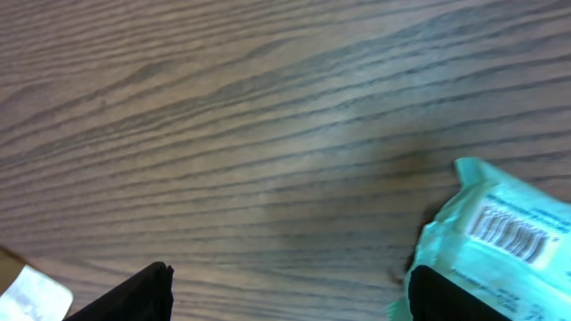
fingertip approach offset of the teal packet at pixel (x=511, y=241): 25 mm
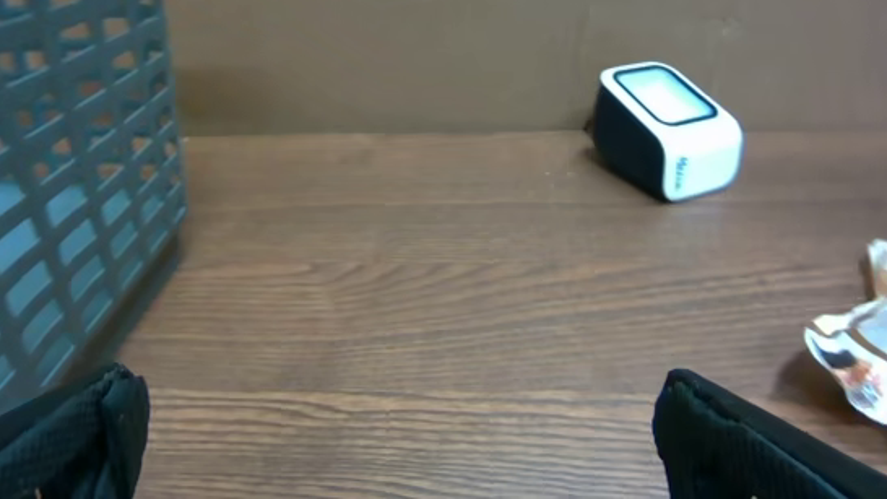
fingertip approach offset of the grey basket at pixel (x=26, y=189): 136 mm
